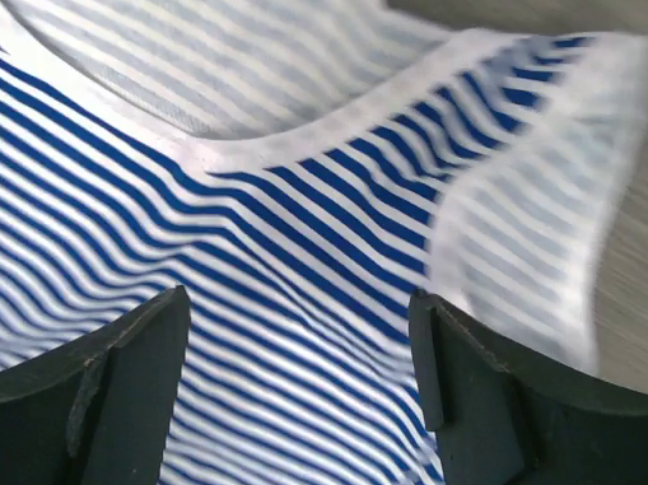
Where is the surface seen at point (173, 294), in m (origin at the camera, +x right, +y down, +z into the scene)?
(-0.042, 0.015, 0.138)

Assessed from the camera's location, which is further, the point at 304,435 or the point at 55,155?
the point at 304,435

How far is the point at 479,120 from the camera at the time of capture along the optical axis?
19.2 centimetres

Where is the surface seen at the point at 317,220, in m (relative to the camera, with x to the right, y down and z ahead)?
(-0.003, -0.009, 0.208)

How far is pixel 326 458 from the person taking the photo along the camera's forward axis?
0.790 ft

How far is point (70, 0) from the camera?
0.190 metres

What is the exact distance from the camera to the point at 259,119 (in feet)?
0.656

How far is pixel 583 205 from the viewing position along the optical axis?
202 mm

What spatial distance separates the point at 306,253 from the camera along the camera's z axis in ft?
0.695

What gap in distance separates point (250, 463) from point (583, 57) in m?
0.227

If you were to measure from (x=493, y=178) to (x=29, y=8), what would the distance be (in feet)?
0.640

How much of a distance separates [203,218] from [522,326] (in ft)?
0.476

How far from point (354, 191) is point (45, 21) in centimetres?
14.0

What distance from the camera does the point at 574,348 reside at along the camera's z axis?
0.711ft

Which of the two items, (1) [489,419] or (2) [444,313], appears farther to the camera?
(2) [444,313]

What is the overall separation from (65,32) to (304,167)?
0.109 meters

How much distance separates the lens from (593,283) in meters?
0.211

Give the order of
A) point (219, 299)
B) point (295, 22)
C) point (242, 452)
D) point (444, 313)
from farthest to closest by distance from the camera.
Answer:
1. point (242, 452)
2. point (219, 299)
3. point (295, 22)
4. point (444, 313)

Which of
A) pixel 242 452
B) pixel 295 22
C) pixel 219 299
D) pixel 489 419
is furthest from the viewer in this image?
pixel 242 452

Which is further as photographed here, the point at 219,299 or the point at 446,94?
the point at 219,299

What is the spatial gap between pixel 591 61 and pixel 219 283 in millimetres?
167

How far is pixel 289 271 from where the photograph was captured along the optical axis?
0.214 m

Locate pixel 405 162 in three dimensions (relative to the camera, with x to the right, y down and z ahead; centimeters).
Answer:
(3.2, -3.2, 20.0)
